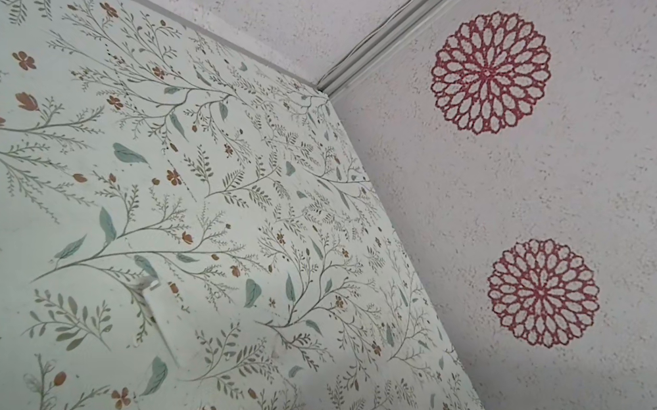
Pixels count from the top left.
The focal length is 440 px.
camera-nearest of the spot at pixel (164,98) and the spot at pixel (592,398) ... the spot at pixel (164,98)
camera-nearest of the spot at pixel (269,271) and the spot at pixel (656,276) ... the spot at pixel (269,271)
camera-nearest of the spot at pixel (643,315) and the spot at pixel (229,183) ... the spot at pixel (229,183)
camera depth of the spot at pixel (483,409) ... 727 millimetres
